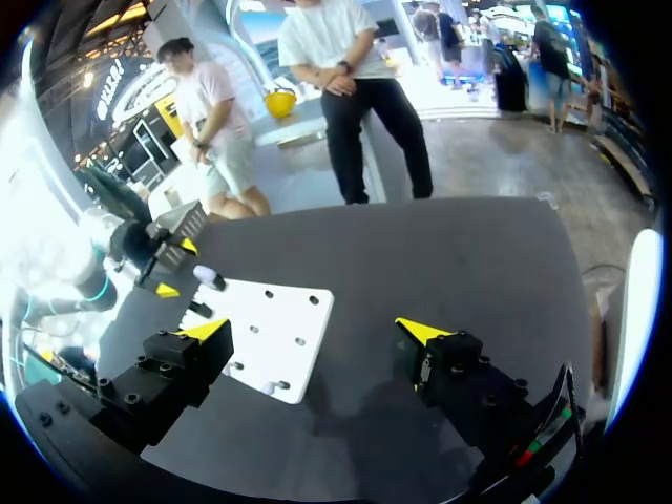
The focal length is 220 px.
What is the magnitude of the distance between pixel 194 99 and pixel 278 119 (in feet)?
1.83

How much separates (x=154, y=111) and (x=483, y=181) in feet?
20.71

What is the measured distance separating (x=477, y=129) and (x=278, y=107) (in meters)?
1.85

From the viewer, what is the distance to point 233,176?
3.792ft

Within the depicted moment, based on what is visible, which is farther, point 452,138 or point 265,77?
point 265,77

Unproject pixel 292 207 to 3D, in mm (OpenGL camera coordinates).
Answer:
(-249, 312, -1792)

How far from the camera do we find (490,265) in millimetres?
225

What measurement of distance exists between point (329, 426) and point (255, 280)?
26.7cm

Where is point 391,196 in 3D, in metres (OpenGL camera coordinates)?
(0.401, 0.286, -1.248)

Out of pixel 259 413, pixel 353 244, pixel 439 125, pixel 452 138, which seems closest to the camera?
pixel 259 413

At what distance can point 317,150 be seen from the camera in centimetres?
239.9

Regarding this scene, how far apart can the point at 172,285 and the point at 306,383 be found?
1.498 feet

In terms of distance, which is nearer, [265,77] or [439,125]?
[439,125]

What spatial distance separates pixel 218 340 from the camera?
0.273ft

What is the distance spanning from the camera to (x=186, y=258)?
0.53 m

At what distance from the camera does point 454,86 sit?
201.4 cm

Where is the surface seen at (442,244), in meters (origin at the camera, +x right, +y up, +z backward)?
(0.167, 0.002, -0.279)

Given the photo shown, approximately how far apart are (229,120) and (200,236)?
0.76 m

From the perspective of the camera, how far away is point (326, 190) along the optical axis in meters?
1.77

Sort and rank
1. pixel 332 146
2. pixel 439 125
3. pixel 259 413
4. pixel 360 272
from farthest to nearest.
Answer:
pixel 439 125 → pixel 332 146 → pixel 360 272 → pixel 259 413

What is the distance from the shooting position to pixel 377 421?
170 millimetres

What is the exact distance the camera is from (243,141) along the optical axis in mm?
1065
